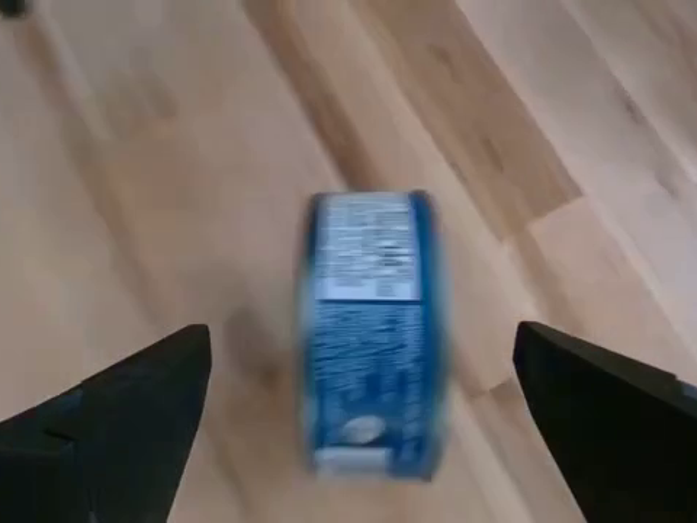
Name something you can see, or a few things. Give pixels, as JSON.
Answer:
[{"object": "tin", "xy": [369, 333]}]

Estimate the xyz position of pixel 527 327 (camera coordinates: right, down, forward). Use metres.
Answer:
(0.039, 0.014, 0.105)

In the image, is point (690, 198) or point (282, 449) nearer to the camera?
point (282, 449)

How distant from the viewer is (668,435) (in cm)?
6.7

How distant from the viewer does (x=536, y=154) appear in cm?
20.8

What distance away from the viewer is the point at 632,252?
0.20 meters

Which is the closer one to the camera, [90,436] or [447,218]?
[90,436]

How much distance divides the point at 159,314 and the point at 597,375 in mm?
159

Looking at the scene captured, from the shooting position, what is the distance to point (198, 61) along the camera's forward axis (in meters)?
0.21

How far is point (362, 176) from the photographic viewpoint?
203mm

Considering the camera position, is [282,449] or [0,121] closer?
[282,449]

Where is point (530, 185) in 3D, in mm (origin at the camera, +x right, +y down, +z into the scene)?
(77, -32, 205)

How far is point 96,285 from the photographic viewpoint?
188 millimetres

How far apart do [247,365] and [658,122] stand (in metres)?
0.21

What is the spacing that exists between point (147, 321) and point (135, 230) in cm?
3.9

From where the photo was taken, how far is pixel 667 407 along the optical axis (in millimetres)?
69

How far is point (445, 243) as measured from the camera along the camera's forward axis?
0.650 ft

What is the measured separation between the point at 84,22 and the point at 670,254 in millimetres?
281
